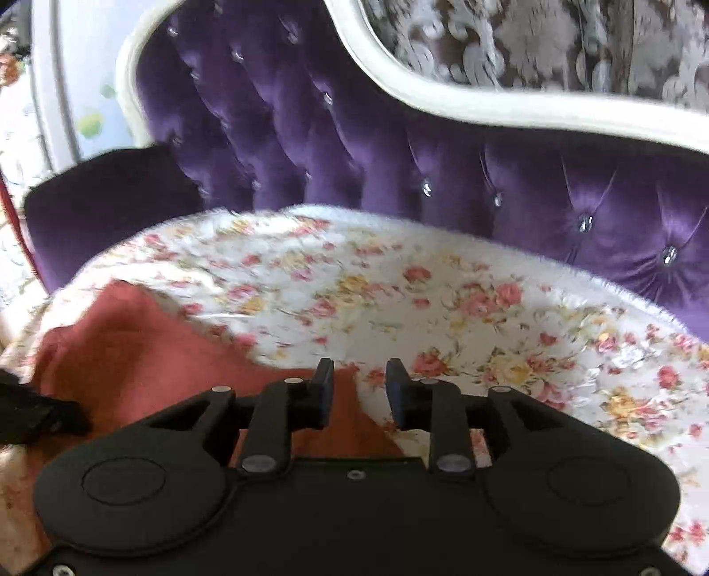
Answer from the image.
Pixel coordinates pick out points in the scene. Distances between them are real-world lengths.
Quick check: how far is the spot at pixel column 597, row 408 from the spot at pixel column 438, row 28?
~45.5 centimeters
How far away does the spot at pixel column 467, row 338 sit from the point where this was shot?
~23.0 centimeters
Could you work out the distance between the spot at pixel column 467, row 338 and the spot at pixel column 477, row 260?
~10.7 centimeters
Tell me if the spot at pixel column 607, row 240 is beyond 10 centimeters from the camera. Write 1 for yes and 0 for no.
1
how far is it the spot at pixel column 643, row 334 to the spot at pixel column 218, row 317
~37.6 centimeters
